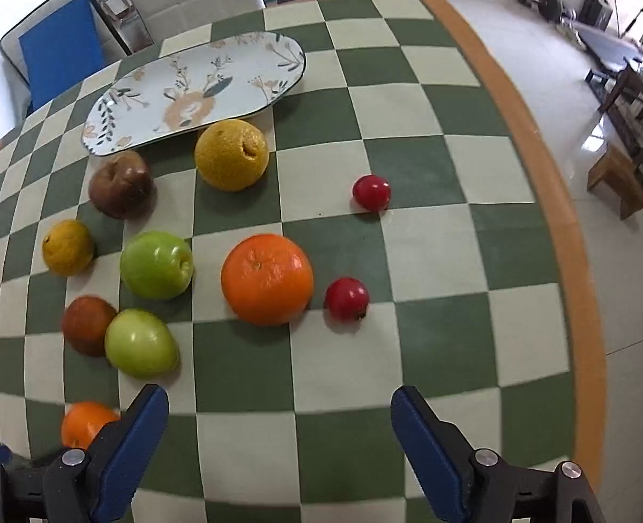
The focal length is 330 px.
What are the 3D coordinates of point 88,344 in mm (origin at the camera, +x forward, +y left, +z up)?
(215, 189, -64)

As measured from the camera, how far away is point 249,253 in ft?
0.726

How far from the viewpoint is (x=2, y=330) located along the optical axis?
0.887ft

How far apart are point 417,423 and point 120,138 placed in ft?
1.325

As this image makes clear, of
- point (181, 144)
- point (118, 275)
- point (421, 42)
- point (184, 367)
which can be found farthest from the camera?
point (421, 42)

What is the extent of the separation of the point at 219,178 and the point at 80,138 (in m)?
0.290

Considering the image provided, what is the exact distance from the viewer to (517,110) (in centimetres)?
29.7

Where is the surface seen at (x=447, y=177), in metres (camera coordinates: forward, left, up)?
(0.277, -0.114, 0.076)

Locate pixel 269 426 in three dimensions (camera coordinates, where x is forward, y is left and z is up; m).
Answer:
(0.224, 0.037, -0.123)

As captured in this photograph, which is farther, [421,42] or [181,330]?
[421,42]

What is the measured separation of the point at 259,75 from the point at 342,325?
28.3 cm

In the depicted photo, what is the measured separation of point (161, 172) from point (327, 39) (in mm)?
264

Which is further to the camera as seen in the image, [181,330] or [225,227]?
[225,227]

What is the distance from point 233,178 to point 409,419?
0.221 m

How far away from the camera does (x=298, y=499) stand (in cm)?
20.4

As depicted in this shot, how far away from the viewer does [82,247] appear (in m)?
0.257

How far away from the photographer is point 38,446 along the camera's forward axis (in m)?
0.222

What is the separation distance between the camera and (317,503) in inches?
7.94

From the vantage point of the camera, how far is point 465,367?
0.227 meters

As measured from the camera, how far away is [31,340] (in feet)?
0.859

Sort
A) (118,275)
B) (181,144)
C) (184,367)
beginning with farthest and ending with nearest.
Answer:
(181,144), (118,275), (184,367)

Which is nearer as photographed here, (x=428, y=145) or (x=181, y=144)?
(x=428, y=145)

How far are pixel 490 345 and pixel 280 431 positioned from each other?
176 millimetres
